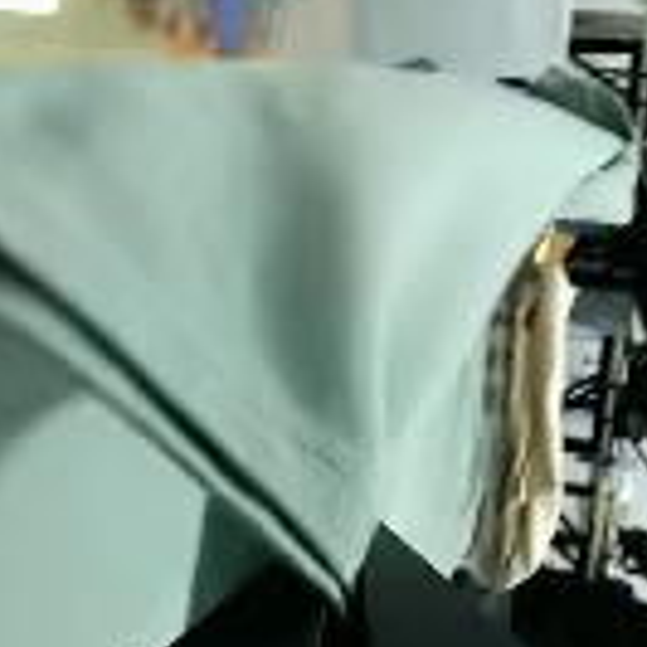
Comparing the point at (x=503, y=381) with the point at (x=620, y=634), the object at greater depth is the point at (x=620, y=634).
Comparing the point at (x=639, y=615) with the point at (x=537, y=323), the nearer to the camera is the point at (x=537, y=323).
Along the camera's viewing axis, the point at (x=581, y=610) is 191.6 cm out.
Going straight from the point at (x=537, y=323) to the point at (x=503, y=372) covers 5.0 cm.
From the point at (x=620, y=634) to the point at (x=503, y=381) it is 109.6 cm.
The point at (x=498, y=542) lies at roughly 102.4 cm from the camera.
